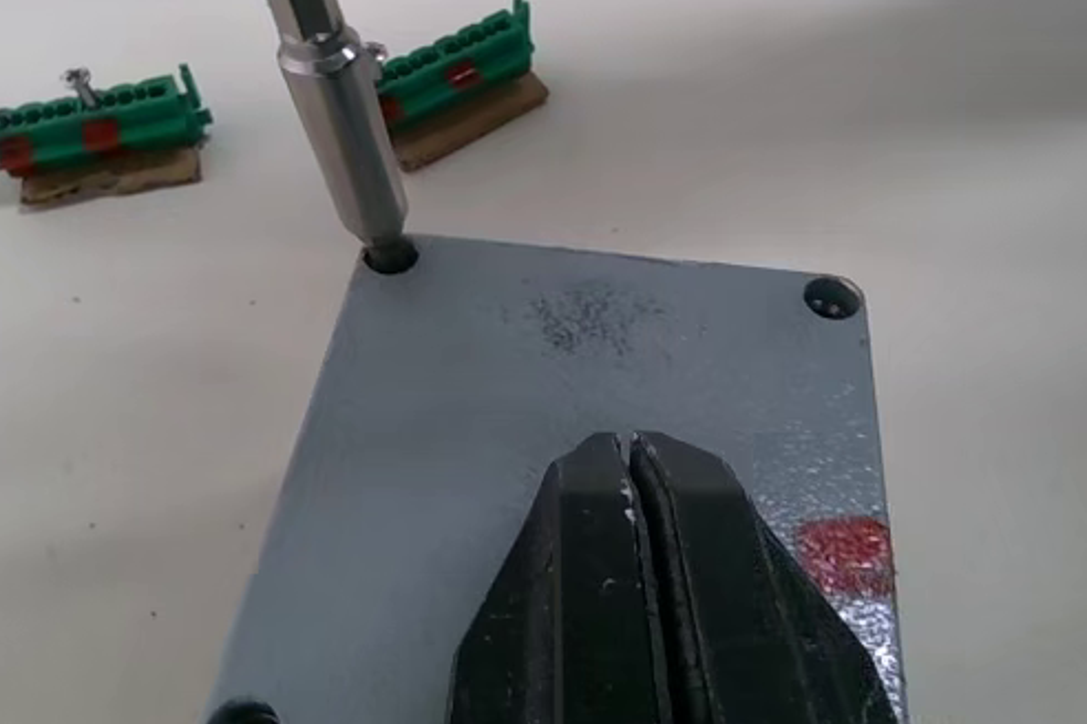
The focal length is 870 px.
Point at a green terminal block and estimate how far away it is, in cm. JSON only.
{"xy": [431, 78], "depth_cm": 20.9}
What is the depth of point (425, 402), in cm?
11.2
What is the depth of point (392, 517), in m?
0.10
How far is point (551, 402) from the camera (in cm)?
11.1
